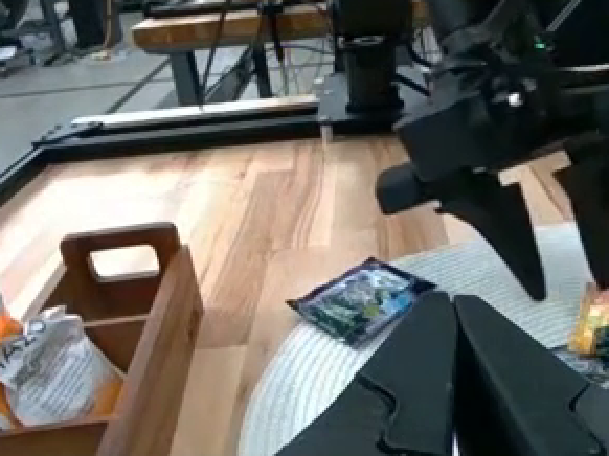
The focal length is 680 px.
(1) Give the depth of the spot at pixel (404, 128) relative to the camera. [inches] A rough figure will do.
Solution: Maybe 13 in.
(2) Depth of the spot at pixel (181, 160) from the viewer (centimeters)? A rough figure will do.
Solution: 74 cm or so.
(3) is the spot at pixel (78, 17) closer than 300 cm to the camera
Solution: No.
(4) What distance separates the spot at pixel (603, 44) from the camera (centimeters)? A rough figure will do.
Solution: Approximately 74 cm.
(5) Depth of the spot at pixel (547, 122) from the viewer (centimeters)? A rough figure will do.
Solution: 33 cm or so.
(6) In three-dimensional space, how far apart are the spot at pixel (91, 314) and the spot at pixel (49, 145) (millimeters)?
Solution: Around 402 mm.
